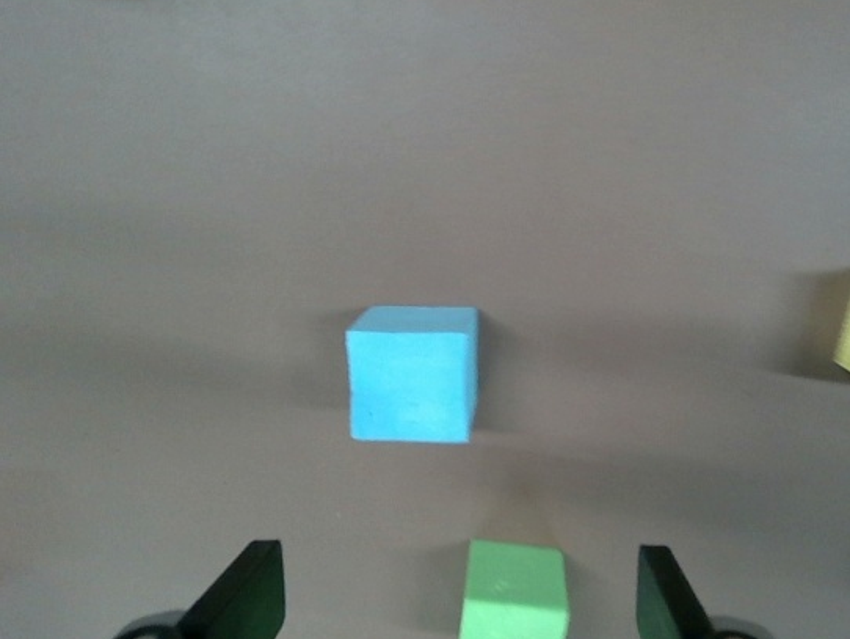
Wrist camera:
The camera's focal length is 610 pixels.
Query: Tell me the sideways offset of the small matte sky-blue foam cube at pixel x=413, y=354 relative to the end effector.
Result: Probably 3.4 centimetres left.
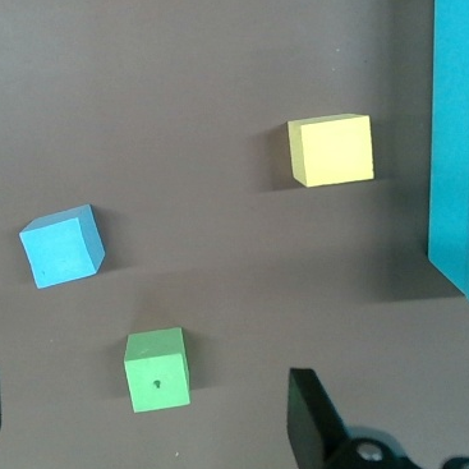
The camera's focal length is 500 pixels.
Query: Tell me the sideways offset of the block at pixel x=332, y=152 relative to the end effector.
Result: Probably 15.5 centimetres right.
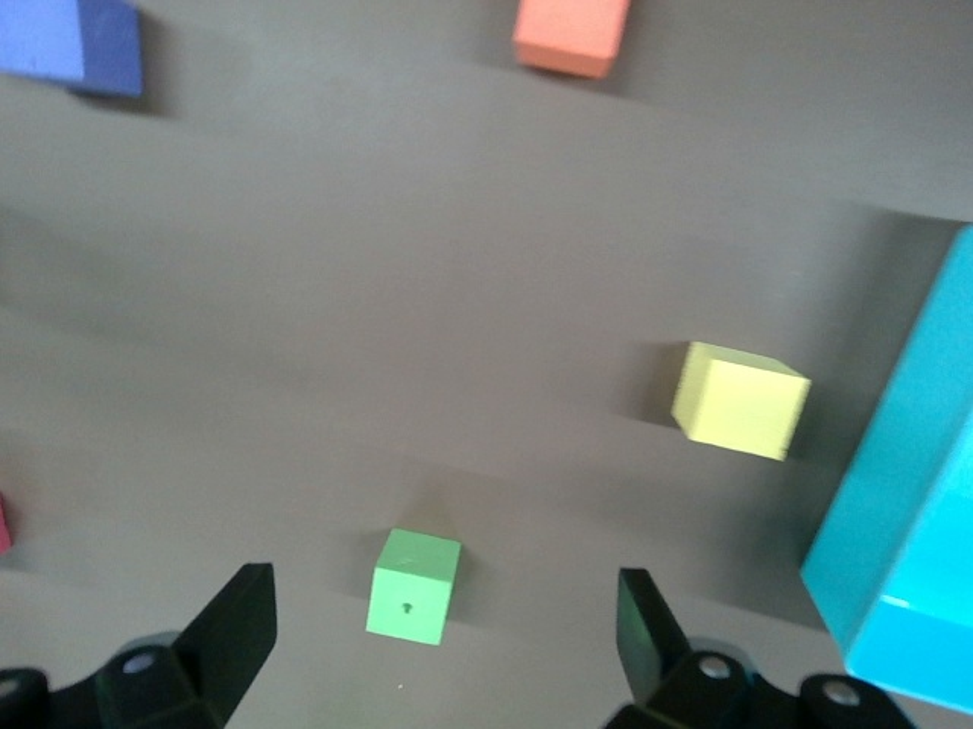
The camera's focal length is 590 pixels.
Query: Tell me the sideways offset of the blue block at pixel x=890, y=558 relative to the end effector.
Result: Probably 27.3 centimetres right.
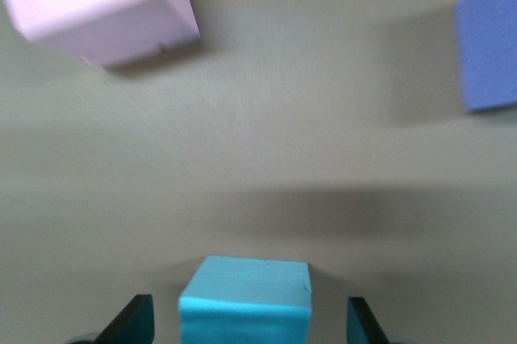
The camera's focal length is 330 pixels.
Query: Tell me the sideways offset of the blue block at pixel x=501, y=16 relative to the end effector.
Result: Probably 11.5 centimetres right.
